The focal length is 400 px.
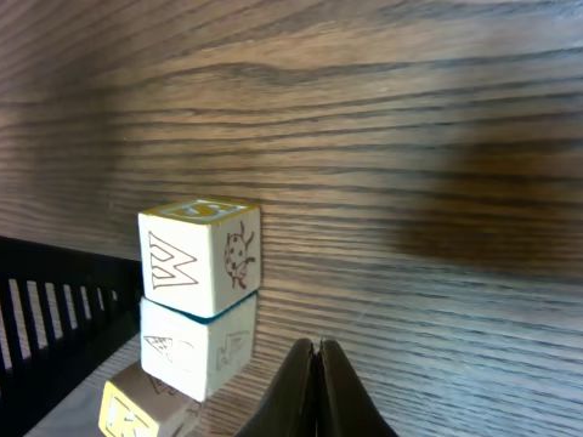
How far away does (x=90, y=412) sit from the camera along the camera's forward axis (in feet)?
0.764

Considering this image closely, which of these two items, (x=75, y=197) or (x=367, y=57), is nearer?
(x=367, y=57)

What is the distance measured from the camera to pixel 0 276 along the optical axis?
11.1cm

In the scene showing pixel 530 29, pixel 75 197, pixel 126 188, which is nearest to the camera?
pixel 530 29

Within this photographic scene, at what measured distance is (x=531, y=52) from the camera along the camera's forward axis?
0.091 meters

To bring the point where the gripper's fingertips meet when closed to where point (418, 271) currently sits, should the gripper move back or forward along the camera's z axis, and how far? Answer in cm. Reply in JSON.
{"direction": "forward", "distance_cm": 2.2}

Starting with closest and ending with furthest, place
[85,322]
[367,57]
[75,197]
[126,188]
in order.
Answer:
[367,57]
[85,322]
[126,188]
[75,197]

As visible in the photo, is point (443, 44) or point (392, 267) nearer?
point (443, 44)

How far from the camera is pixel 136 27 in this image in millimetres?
153

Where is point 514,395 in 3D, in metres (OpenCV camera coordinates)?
(0.065, 0.051, 0.110)

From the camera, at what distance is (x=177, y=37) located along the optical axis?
0.471 ft

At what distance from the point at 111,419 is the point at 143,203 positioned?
89 millimetres

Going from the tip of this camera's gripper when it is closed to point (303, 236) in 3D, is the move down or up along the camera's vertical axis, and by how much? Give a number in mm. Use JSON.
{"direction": "up", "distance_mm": 28}

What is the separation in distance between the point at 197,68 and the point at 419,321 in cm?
11.5

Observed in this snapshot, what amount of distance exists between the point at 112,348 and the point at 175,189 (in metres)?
0.062

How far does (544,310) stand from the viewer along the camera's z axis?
3.98 inches

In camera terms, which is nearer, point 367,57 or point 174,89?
point 367,57

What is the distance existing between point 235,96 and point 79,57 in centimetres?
8.4

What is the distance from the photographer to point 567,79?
88 millimetres

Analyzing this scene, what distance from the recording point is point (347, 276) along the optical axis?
12.9cm

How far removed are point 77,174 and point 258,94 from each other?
4.29 inches

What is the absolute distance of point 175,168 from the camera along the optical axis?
158mm

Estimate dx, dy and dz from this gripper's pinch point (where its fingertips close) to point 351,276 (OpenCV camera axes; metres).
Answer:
(0.014, -0.015, 0.034)

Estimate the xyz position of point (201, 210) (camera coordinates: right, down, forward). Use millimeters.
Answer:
(-30, -3, 135)

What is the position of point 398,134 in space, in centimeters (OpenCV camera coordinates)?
(3.1, -2.4, 11.1)

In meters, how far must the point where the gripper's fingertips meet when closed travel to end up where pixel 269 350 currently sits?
0.063

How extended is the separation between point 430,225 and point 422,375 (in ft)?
0.163
